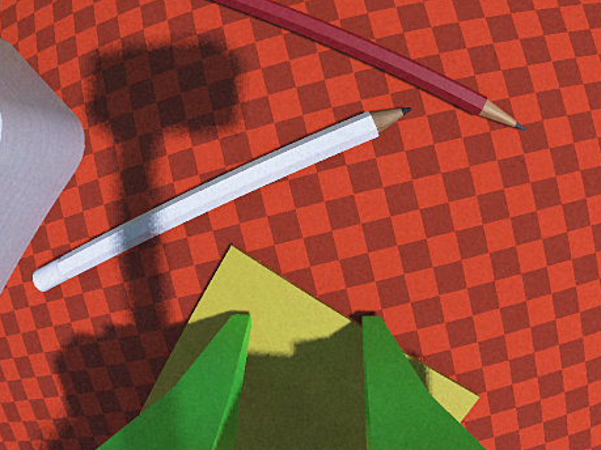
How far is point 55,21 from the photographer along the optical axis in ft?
0.516

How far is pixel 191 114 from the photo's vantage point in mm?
152

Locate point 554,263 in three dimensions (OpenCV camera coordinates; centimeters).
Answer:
(8.2, 1.2, 14.0)

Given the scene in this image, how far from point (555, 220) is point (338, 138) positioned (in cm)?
7.5

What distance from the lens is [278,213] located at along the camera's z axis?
0.150 meters

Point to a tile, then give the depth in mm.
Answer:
(293,391), 150 mm

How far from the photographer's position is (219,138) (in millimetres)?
151

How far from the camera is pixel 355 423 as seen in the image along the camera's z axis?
0.487ft

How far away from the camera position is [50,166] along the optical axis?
0.469ft

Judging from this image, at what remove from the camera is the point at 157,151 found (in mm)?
155

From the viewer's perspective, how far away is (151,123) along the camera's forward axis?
154 mm

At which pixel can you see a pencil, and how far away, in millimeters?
(218,194), 145 millimeters

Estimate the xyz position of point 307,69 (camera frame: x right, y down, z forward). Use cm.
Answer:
(0.2, -4.9, 14.6)
